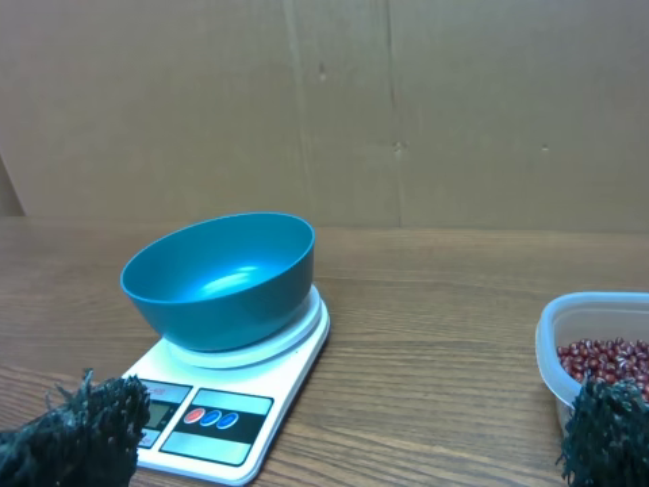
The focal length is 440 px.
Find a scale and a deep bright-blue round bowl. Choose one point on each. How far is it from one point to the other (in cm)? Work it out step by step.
Scale: at (223, 394), depth ≈ 34.0 cm
Deep bright-blue round bowl: at (218, 282), depth ≈ 45.4 cm
Gap across the image ≈ 8.7 cm
Depth gap = 45.4 - 34.0 = 11.4 cm
Total distance = √(gap across the image² + depth gap²) = √(8.7² + 11.4²) = 14.3 cm
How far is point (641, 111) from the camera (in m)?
0.504
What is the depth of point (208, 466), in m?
0.290
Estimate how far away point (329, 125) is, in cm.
62.5
